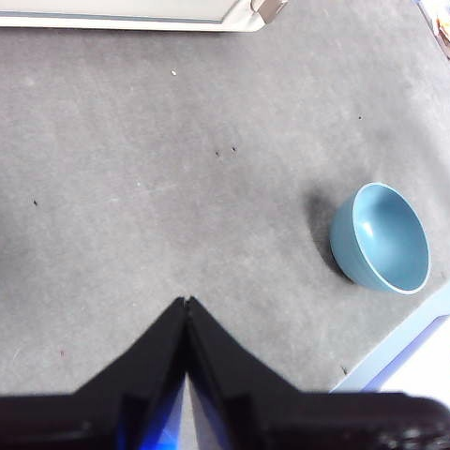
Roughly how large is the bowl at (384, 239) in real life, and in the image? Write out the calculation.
True span ≈ 11.6 cm
Opposite edges: (346, 201), (418, 291)
Apparent span = √((418 - 346)² + (291 - 201)²) = 115 px
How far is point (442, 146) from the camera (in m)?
0.692
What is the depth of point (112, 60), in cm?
40.2
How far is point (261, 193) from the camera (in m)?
0.446
